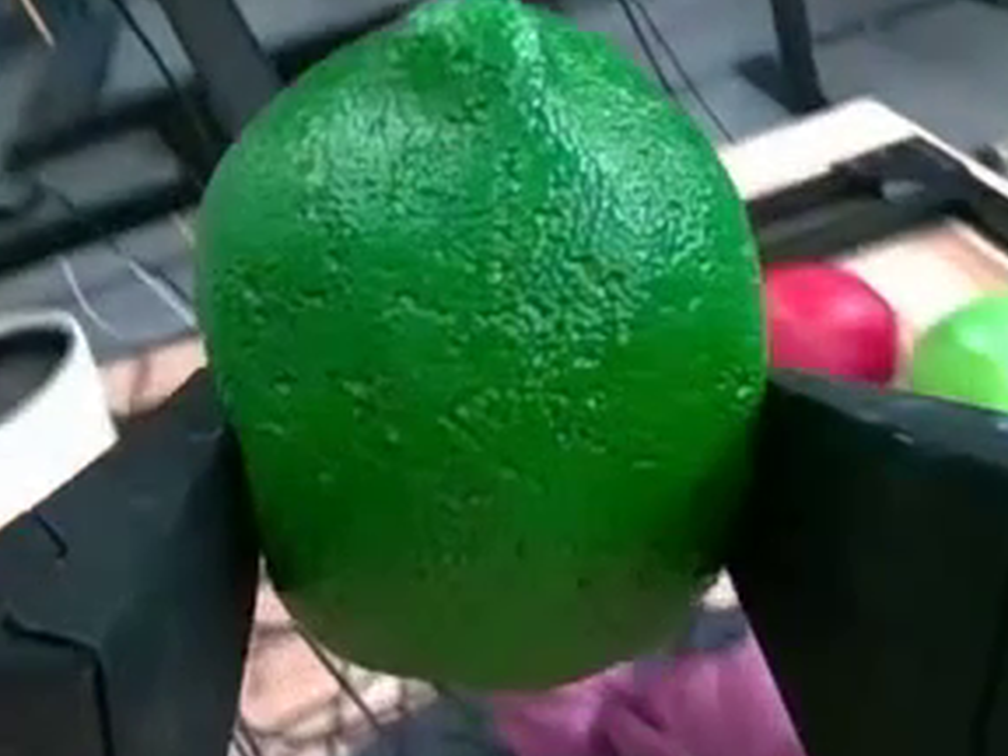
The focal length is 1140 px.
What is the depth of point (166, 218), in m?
1.054
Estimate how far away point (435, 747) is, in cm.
44.4
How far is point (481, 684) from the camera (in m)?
0.094
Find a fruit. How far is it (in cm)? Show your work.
Position in the image: (288, 474)
Edges: (398, 21), (588, 669)
Apparent size = sqrt((588 - 398)^2 + (669 - 21)^2) = 675 px
Real size: about 5.5 cm
Distance from the camera = focal length * real size / apparent size = 1140 * 5.5 / 675 = 9.3 cm
